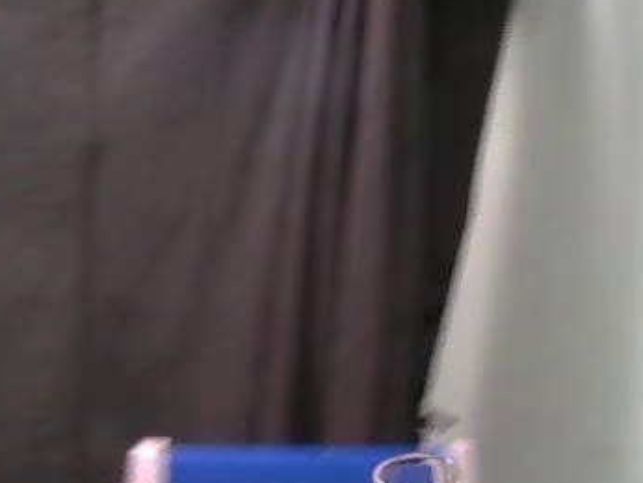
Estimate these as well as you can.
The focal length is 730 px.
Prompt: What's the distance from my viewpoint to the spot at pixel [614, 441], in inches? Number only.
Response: 40.4

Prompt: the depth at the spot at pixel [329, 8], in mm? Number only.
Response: 1121

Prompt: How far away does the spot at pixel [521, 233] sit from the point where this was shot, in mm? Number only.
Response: 1297

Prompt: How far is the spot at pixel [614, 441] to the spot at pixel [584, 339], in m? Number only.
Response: 0.164

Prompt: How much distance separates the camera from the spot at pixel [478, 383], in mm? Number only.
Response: 1375

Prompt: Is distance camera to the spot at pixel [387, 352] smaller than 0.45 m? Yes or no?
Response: No.

